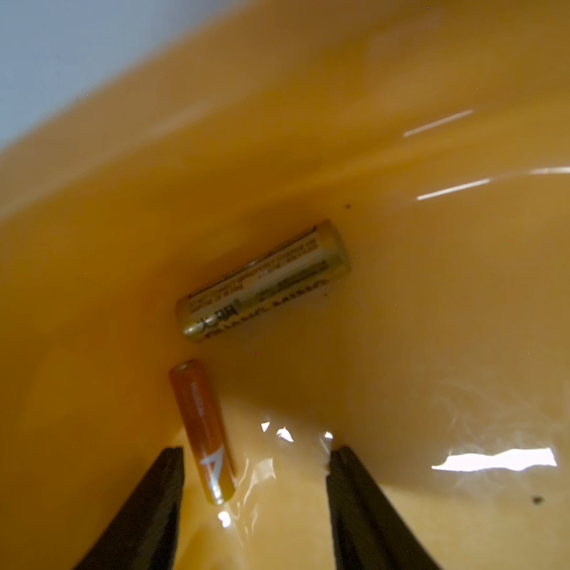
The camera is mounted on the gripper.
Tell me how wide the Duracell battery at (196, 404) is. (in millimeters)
11
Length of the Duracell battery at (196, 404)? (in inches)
1.7
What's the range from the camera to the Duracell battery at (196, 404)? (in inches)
3.9
